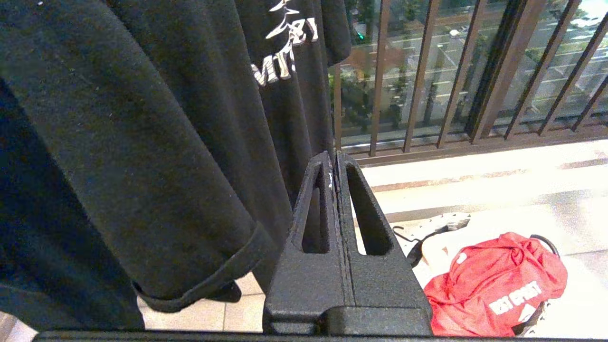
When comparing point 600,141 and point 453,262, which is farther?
point 600,141

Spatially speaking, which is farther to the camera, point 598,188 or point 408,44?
point 598,188

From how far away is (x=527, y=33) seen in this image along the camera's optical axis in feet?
2.88

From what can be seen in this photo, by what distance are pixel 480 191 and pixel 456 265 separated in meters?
0.55

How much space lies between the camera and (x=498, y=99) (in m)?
1.02

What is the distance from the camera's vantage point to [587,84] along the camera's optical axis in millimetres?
1035

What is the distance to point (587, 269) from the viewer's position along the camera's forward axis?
1091 millimetres

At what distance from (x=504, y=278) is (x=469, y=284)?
0.08 m

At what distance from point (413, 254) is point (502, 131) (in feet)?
2.10

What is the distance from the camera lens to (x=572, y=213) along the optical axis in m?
1.24

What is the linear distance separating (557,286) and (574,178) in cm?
70.9

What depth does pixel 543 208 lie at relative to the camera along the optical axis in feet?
4.15

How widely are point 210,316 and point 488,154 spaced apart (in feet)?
3.88

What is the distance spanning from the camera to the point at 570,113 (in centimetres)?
112.2

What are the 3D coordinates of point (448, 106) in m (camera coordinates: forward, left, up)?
(1.036, -0.494, 0.231)

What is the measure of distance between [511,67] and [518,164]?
36.1 centimetres

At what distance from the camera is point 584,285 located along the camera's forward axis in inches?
41.74

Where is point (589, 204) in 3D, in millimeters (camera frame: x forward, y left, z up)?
(1251, -1187, -124)

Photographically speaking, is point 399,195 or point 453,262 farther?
point 399,195

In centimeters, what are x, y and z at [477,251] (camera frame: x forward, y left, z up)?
(80.4, -46.2, -20.1)

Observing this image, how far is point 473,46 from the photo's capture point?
0.88 meters
